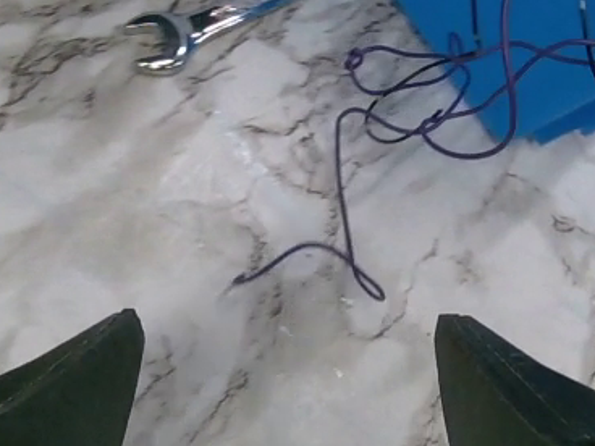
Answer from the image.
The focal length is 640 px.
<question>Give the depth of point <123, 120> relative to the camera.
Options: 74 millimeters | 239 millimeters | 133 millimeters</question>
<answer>239 millimeters</answer>
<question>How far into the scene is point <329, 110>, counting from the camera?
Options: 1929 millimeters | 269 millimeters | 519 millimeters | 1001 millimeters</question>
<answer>269 millimeters</answer>
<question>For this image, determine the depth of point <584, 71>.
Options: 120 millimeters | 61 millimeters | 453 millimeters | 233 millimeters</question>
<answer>233 millimeters</answer>
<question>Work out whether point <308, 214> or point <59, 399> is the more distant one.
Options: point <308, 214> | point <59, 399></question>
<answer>point <308, 214></answer>
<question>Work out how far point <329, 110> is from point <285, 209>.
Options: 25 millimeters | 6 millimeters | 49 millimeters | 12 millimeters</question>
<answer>49 millimeters</answer>
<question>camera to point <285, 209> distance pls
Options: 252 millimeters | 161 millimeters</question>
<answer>252 millimeters</answer>
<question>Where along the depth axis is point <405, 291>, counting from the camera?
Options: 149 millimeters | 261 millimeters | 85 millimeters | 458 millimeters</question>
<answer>261 millimeters</answer>
